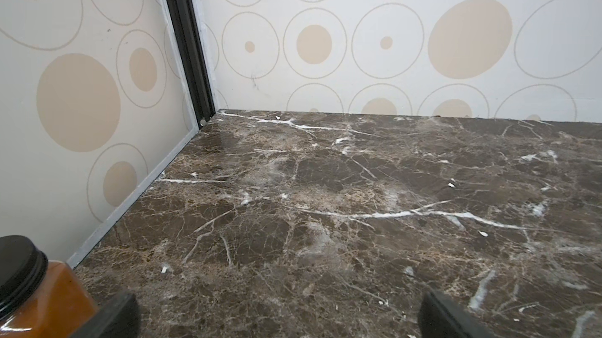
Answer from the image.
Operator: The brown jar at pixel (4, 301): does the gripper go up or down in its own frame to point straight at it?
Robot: down
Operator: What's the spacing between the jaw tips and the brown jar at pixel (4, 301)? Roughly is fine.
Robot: 13 centimetres
